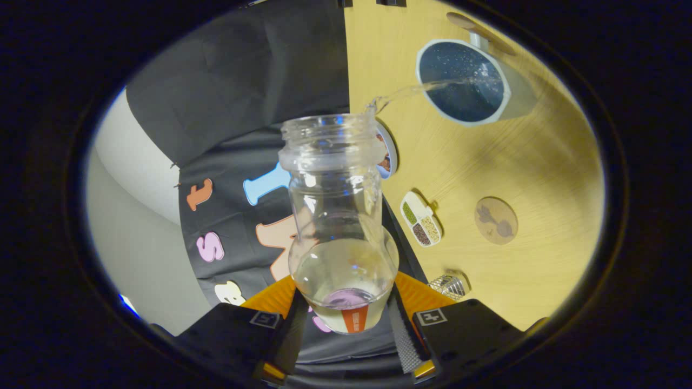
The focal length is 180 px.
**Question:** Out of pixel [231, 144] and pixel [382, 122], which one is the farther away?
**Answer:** pixel [231, 144]

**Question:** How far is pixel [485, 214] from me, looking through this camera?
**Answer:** 206 mm

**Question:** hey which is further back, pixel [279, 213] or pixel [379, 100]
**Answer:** pixel [279, 213]

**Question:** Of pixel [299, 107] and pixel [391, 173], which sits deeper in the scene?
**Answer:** pixel [299, 107]

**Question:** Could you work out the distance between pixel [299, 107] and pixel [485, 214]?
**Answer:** 1010 mm

